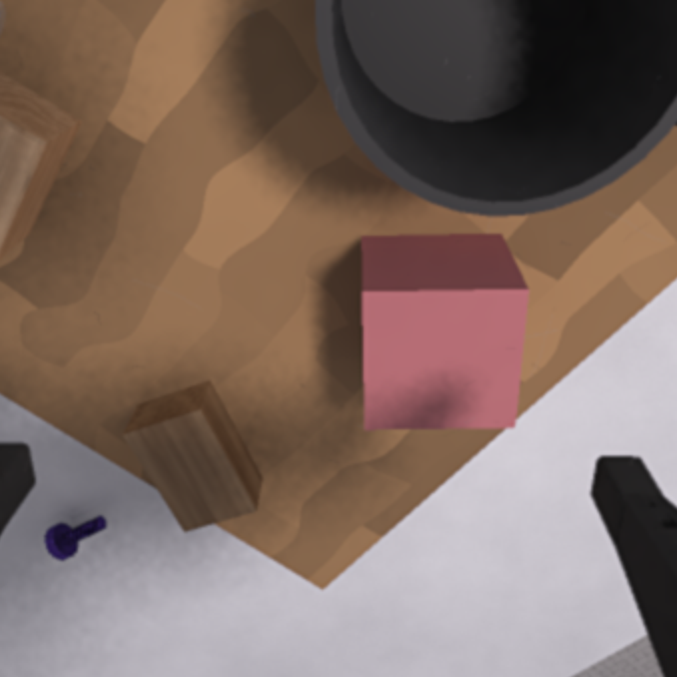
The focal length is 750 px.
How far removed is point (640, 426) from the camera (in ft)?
0.906

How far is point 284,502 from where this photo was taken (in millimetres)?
294

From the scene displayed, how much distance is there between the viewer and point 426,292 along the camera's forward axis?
8.01 inches

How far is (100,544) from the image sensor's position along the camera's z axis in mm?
308

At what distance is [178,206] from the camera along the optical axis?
241 mm

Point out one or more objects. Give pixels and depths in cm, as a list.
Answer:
- block [194, 456]: 26.1 cm
- cube [442, 332]: 20.9 cm
- mug [528, 2]: 20.8 cm

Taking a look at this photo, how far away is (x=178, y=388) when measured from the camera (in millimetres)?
272

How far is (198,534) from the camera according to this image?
1.000 feet

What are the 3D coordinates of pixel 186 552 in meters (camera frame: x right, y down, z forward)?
(-0.063, 0.088, 0.309)

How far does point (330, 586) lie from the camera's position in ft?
1.038

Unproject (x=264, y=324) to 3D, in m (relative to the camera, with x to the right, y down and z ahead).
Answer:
(-0.025, -0.005, 0.259)
